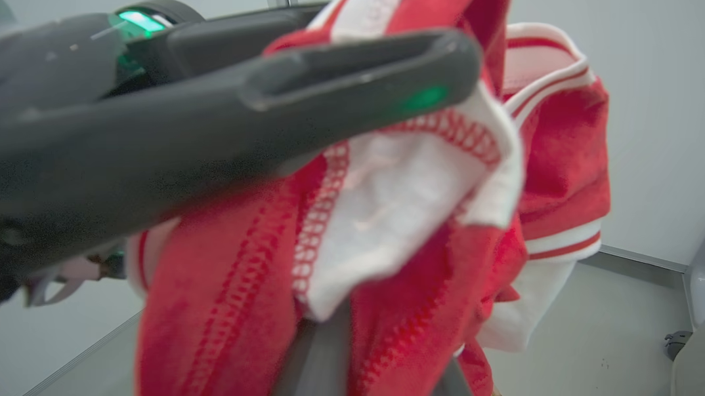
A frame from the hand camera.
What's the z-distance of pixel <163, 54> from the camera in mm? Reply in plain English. Along the camera's viewing axis, pixel <163, 54> is 91 millimeters out.
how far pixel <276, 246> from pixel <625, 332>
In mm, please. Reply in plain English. The vector from pixel <276, 246> to pixel <625, 332> has a length of 770 millimeters.
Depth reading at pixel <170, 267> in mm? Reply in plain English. Pixel <170, 267> appears at a camera distance of 63 millimeters.
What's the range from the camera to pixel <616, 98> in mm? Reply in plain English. The photo places pixel <616, 98> at a depth of 548 millimeters.
